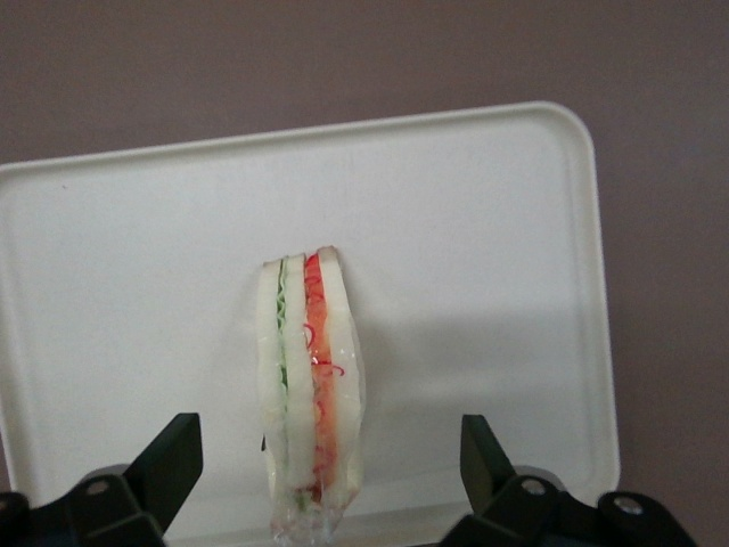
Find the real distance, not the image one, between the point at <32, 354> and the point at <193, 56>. 20.7 centimetres
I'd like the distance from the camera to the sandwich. 20.6 centimetres
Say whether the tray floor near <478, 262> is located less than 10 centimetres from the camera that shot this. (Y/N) N
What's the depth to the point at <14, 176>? 26.1 centimetres
